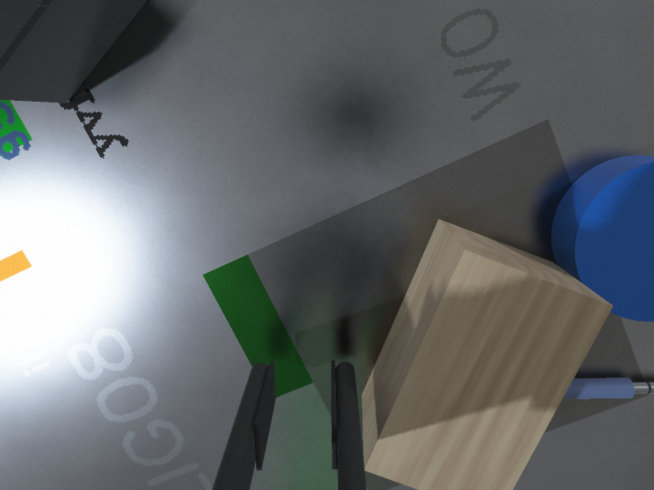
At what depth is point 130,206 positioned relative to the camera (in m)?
0.173

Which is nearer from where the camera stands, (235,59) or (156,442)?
(235,59)

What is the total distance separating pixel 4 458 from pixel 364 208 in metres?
0.167

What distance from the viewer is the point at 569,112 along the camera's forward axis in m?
0.159

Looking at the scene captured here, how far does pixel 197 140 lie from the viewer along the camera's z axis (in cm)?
16.6

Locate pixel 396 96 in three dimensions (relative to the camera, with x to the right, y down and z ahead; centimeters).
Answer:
(2.1, -4.6, 16.0)

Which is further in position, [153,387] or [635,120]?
[153,387]

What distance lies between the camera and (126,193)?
17.2 cm

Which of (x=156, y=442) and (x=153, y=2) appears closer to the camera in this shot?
(x=153, y=2)

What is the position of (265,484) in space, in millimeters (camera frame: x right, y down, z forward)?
(-23, 90, 195)

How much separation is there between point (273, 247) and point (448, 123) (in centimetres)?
6.8

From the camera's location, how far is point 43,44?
130mm

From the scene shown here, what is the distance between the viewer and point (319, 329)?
0.180 m

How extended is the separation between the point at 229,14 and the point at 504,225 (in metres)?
0.108

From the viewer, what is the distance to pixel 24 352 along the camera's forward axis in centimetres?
18.7

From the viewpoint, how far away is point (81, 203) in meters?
0.173

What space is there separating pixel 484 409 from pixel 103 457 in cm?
14.3
